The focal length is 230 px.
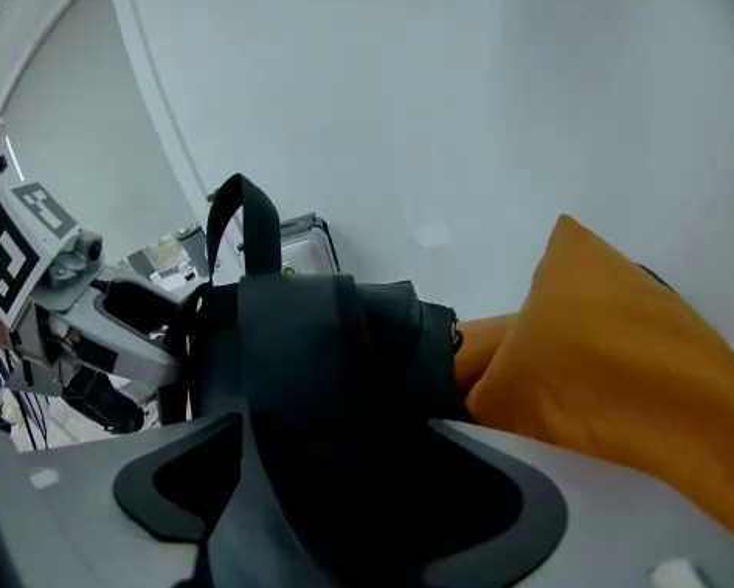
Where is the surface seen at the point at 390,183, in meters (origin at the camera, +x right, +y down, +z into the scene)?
(0.113, -0.496, 1.022)

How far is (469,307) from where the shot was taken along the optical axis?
96.1 centimetres

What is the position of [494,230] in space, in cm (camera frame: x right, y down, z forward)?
(42.6, -21.3, 74.5)

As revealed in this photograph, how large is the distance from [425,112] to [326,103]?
39.6 centimetres

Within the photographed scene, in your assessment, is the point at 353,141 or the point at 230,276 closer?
the point at 353,141

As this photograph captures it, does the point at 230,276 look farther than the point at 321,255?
Yes

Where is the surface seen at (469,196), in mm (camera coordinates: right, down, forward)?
(359, -338, 775)

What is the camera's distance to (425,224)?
993 millimetres

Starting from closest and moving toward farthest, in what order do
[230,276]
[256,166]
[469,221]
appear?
1. [469,221]
2. [256,166]
3. [230,276]

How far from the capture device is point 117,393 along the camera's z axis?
719 mm

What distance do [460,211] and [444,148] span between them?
23.2 cm

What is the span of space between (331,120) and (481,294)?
0.919 metres

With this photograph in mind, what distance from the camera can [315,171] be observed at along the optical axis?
969 millimetres

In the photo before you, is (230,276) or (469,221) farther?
(230,276)

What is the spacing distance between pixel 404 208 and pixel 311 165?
46.5 cm

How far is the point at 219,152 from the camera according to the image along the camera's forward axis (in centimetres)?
86.2

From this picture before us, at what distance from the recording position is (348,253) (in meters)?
1.206

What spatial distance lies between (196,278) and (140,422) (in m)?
0.937

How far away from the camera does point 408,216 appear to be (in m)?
1.111

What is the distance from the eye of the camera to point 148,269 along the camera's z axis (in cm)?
144.3

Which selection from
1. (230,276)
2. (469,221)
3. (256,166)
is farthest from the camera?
(230,276)

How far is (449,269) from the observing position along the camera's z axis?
3.136 ft

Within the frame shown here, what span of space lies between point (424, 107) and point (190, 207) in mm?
1340
